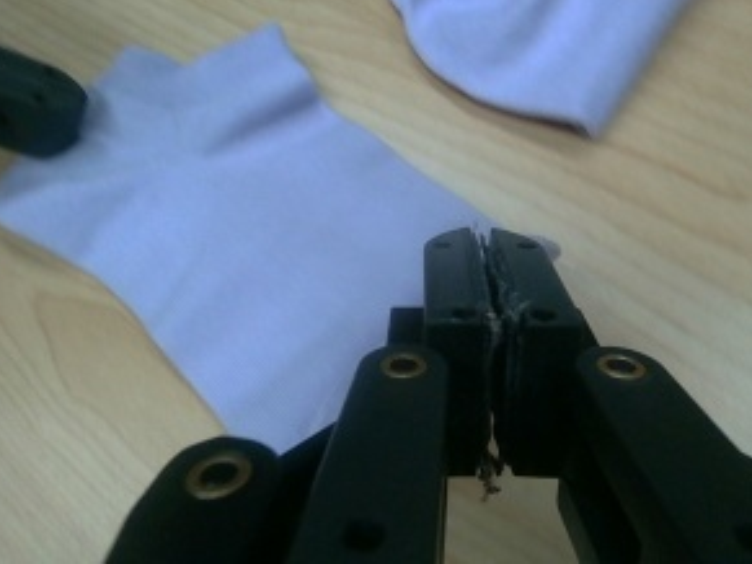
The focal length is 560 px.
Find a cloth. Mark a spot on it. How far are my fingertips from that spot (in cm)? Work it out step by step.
Where the fingertips would meet: pixel (467, 285), depth: about 11.2 cm
Cloth: pixel (236, 208), depth: about 16.0 cm
Forward = object depth - fingertip depth = 16.0 - 11.2 = 4.8 cm
Right of the fingertips: about -6.2 cm
Down from the fingertips: about -1.9 cm
Distance = sqrt(forward^2 + right^2 + down^2) = sqrt(4.8^2 + (-6.2)^2 + (-1.9)^2) = 8.1 cm
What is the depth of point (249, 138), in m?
0.170
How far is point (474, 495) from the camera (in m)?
0.123
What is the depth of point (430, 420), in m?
0.061
